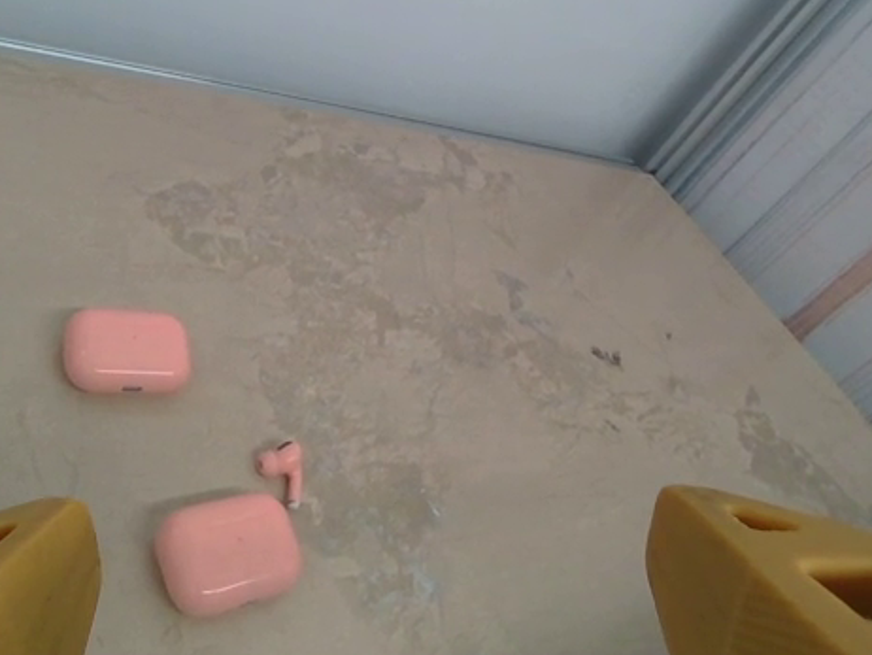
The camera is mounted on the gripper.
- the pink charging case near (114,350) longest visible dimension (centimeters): 5.8
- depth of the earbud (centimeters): 35.7
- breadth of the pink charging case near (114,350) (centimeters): 4.0
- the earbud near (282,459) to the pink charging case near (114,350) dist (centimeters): 9.6
